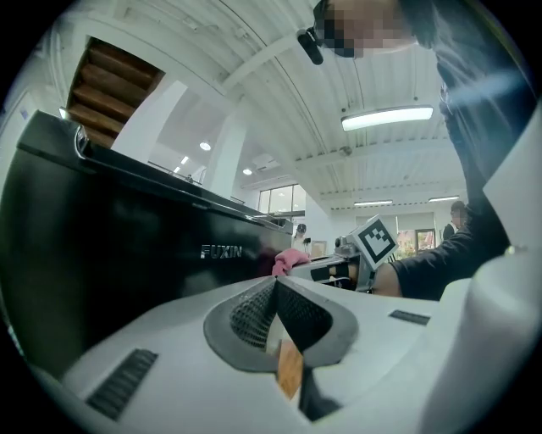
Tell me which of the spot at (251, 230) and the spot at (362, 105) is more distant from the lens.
the spot at (362, 105)
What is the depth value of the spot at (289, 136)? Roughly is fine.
around 2.0 meters
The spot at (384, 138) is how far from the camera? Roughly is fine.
around 1.6 meters
